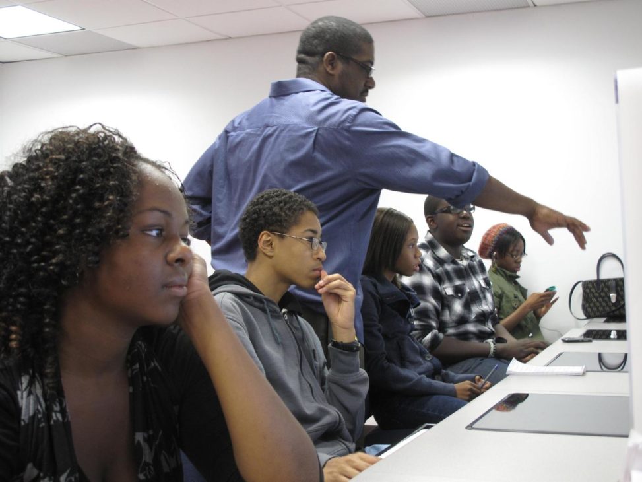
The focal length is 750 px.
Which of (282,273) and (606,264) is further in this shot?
(606,264)

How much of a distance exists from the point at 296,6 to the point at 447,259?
2132 mm

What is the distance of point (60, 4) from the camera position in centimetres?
446

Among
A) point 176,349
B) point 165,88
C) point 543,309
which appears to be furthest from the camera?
point 165,88

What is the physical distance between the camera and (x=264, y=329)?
1733 mm

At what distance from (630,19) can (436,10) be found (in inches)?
46.3

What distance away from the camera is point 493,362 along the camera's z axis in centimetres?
313

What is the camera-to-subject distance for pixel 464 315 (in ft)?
10.8

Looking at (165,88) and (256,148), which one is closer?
(256,148)

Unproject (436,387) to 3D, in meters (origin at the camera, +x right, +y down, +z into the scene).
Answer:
(0.40, 0.51, 2.62)

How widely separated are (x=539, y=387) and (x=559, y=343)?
3.38 ft

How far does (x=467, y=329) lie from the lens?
3.29 meters

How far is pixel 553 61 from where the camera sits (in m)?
4.72

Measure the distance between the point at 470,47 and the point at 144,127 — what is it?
2.48 metres

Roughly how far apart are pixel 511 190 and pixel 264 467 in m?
1.41

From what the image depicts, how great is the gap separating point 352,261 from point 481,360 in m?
1.17

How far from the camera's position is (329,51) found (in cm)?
238

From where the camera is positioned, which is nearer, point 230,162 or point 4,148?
point 230,162

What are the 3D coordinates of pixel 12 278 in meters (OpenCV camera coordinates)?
(-0.39, 0.05, 0.94)

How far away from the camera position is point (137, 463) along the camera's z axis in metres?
1.05

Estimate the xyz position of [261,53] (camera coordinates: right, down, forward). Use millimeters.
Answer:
(-424, -1342, 5367)

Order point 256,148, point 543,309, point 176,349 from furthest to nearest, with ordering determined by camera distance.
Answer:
point 543,309
point 256,148
point 176,349

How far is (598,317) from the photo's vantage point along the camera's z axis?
13.6 ft
